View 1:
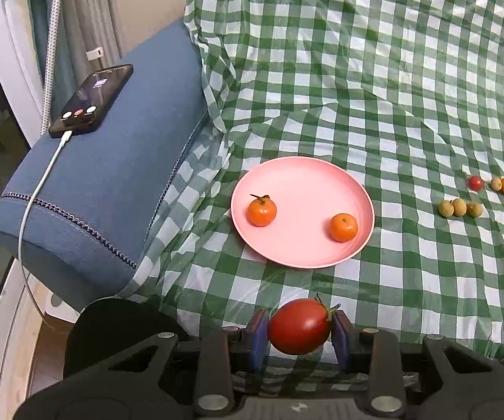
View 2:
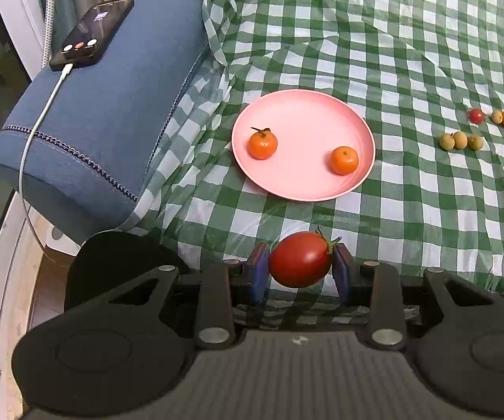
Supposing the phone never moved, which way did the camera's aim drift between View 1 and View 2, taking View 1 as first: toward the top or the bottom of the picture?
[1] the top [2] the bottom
2

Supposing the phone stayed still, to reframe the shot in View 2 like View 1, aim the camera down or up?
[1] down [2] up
2

